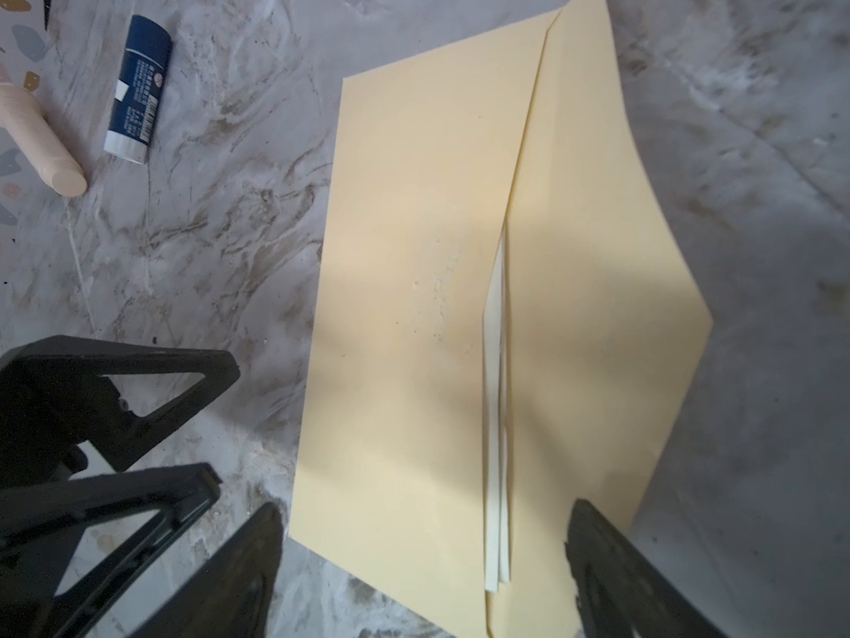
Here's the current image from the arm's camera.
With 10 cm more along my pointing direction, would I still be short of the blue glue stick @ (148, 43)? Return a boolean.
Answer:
true
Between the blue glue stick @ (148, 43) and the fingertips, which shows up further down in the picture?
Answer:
The fingertips are further down in the picture.
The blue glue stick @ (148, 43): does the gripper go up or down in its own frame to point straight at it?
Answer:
In the end effector's frame, the vertical direction toward the blue glue stick @ (148, 43) is up.
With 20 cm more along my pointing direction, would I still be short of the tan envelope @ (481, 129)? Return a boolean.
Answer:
false
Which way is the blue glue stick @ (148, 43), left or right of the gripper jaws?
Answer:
The blue glue stick @ (148, 43) is positioned to the gripper's left.
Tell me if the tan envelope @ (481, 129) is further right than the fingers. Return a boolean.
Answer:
true
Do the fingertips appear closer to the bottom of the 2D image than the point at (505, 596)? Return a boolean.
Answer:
False.
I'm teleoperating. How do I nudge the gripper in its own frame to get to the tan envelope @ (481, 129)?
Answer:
In the end effector's own frame, reaching the tan envelope @ (481, 129) takes a move of 2.5 cm to the right, 8.5 cm up and 10.1 cm forward.
